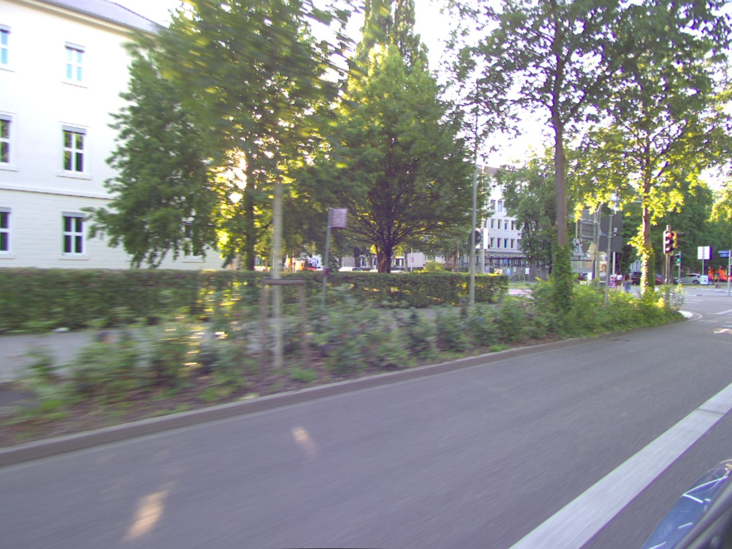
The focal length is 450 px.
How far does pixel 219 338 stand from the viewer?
21.8 feet

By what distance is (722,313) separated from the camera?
1763cm

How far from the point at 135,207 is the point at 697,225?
57475 millimetres

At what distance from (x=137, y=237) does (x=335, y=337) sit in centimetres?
944

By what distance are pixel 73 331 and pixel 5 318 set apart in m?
1.18

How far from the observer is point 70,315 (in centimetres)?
917

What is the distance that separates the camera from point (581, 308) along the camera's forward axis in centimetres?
1185

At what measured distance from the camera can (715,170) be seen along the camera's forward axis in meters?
16.2

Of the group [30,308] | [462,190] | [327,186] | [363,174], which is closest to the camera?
[30,308]

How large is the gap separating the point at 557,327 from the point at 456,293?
7240mm

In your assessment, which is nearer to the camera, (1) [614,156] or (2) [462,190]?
(1) [614,156]

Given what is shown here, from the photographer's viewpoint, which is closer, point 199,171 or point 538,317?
point 538,317

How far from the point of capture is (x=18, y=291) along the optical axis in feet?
27.4

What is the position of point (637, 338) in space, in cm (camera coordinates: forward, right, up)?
(1112, 631, -142)

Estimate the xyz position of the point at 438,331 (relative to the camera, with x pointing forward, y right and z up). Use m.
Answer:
(8.32, 1.29, -0.98)

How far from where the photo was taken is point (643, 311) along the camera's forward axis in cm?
1390

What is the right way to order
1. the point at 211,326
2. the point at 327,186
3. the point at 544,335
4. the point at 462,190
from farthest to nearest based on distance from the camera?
1. the point at 462,190
2. the point at 327,186
3. the point at 544,335
4. the point at 211,326

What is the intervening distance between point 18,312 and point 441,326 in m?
8.12

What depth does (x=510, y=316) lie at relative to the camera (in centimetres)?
941

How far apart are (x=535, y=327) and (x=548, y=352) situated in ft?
3.68

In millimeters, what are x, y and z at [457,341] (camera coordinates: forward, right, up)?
(8239, 1609, -1142)

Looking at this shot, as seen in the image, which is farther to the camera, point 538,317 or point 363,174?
point 363,174

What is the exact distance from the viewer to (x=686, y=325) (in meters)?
14.0
